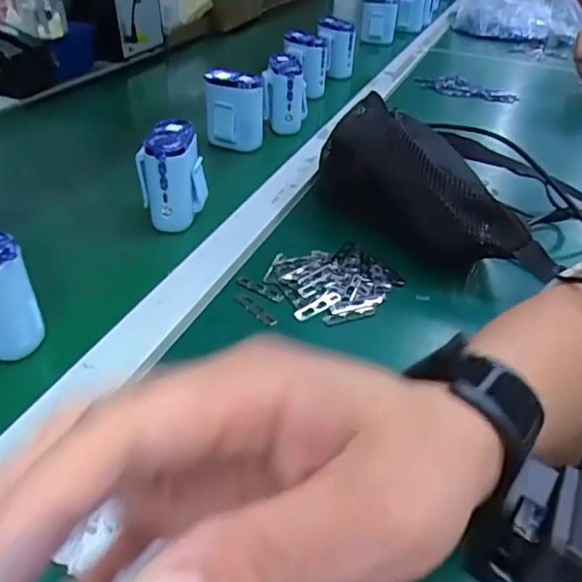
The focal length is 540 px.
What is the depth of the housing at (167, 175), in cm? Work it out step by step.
Edges: (162, 121), (183, 231)
Actual span: about 10.4 cm
Apparent span = sqrt((183 - 162)^2 + (231 - 121)^2) = 112 px
Distance from the camera = focal length * actual span / apparent span = 540 * 10.4 / 112 = 50.1 cm
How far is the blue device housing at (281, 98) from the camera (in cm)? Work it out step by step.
Edges: (283, 53), (287, 135)
Actual span: about 10.8 cm
Apparent span = sqrt((287 - 283)^2 + (135 - 53)^2) = 82 px
Distance from the camera = focal length * actual span / apparent span = 540 * 10.8 / 82 = 71.1 cm
